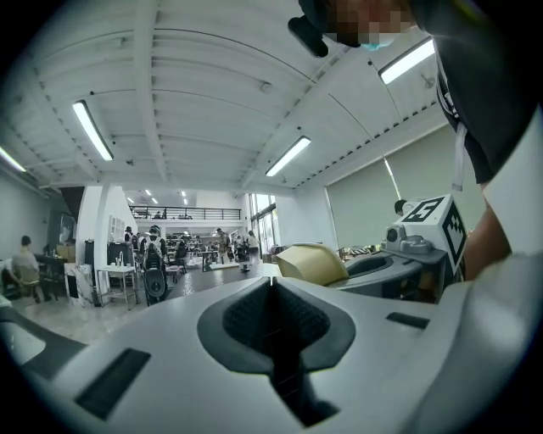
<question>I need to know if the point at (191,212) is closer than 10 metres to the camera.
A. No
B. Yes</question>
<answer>B</answer>
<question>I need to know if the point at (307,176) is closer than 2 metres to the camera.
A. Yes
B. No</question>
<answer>B</answer>
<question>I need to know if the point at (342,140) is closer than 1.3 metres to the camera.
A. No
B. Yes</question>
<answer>A</answer>
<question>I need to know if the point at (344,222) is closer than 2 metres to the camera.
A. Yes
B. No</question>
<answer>B</answer>
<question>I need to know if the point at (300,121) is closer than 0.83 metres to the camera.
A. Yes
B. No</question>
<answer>B</answer>
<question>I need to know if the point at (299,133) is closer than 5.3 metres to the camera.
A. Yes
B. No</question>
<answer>A</answer>
